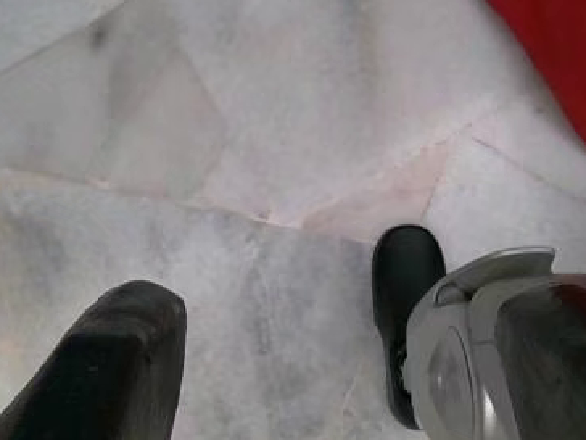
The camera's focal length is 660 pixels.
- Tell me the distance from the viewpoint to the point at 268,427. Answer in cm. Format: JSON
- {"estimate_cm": 63.4}
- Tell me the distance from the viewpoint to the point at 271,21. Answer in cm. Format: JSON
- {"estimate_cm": 64.0}
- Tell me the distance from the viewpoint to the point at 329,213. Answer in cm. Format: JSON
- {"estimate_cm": 63.2}
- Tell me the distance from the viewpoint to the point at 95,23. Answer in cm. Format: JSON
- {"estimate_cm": 65.3}
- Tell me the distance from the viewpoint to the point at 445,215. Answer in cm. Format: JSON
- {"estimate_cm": 62.5}
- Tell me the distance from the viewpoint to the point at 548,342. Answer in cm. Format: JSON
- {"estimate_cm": 8.4}
